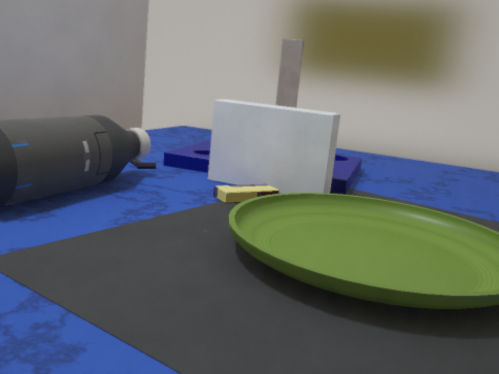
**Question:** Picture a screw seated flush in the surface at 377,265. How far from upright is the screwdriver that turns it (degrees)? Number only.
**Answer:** 0

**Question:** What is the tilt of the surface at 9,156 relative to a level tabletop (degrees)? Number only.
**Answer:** 68

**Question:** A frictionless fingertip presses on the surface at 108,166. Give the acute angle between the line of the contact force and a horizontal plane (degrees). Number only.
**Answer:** 16

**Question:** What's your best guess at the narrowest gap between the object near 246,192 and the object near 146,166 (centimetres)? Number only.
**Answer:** 11.4

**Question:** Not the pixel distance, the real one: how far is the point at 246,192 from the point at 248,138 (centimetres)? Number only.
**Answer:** 6.7

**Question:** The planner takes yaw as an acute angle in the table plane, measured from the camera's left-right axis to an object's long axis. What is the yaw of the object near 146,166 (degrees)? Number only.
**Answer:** 61

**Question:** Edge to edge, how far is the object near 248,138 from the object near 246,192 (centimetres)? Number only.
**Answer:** 1.1

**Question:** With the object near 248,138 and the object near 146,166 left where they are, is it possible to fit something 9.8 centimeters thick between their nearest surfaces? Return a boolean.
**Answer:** false

